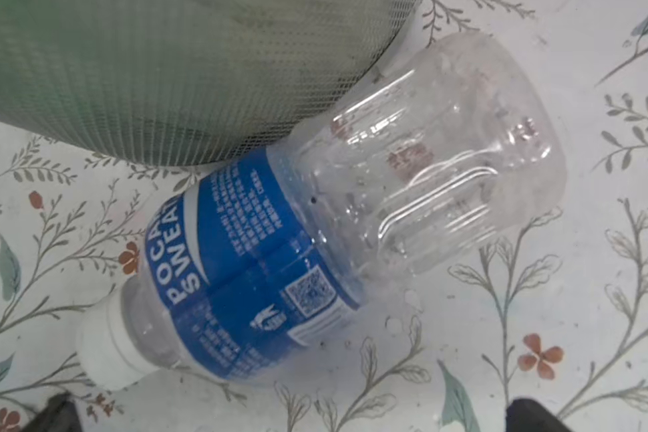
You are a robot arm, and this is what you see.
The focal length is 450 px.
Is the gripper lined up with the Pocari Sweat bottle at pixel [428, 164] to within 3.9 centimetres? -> no
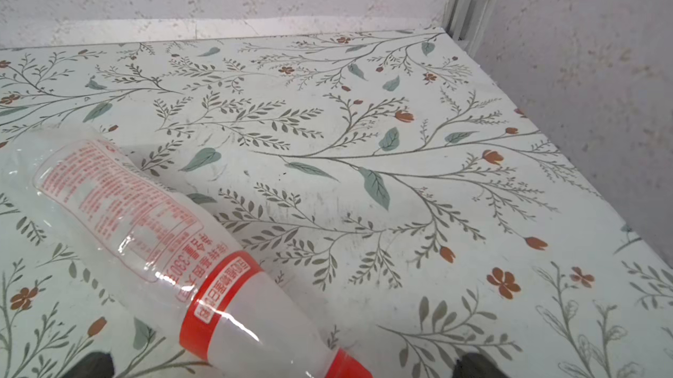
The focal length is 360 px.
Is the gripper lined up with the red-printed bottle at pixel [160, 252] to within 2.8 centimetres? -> no
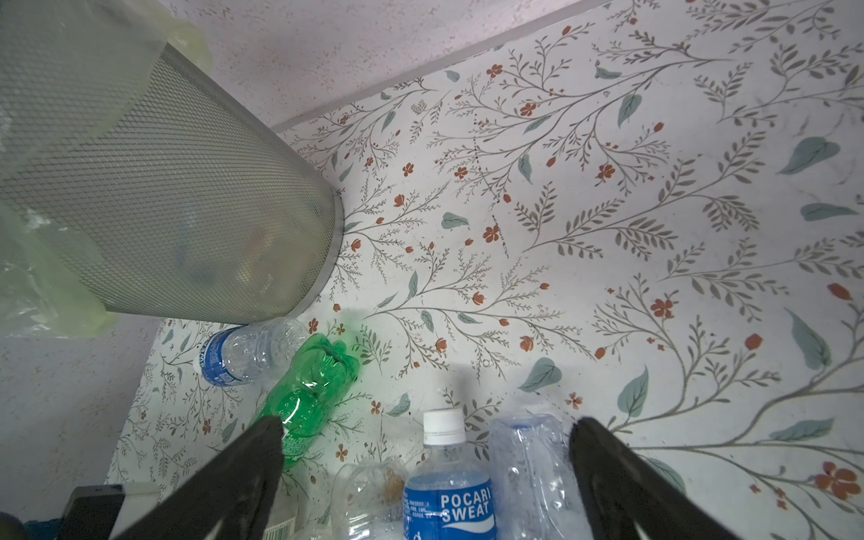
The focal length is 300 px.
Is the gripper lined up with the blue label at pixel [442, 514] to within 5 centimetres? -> no
